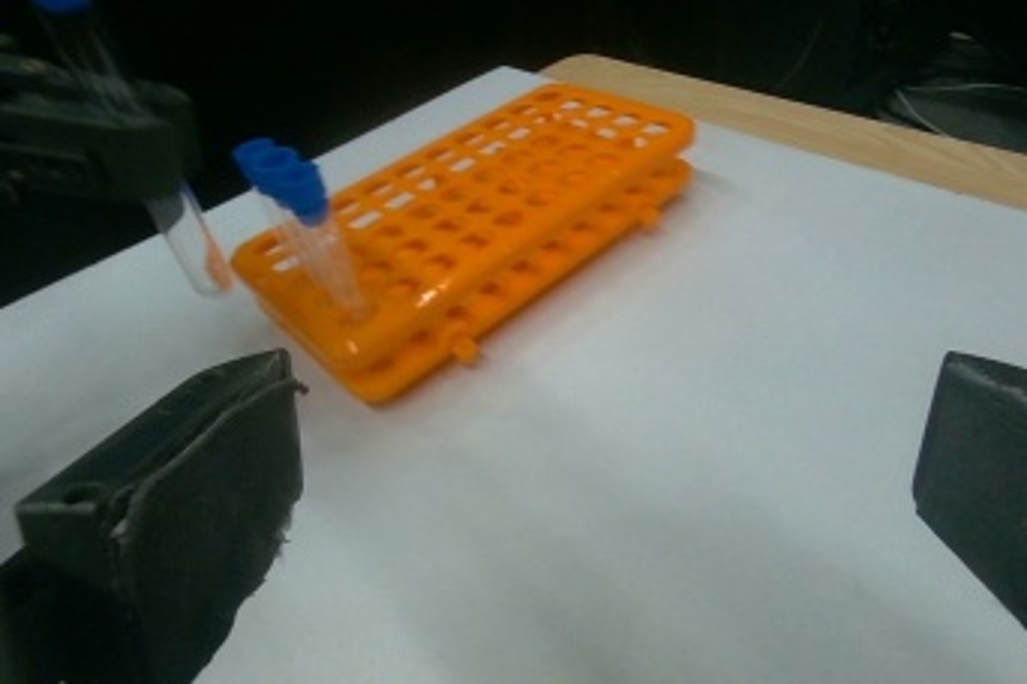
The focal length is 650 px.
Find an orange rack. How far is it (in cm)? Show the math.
Pixel: (472, 223)
Edge pixels: (291, 337), (691, 124)
Size in the image = sqrt((691 - 291)**2 + (337 - 124)**2) = 453 px
Physical size ~ 24.2 cm
Distance = focal length * physical size / size in the image = 650 * 24.2 / 453 = 34.7 cm
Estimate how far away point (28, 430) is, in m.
0.334
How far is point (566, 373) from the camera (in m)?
0.307
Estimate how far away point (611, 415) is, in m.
0.285
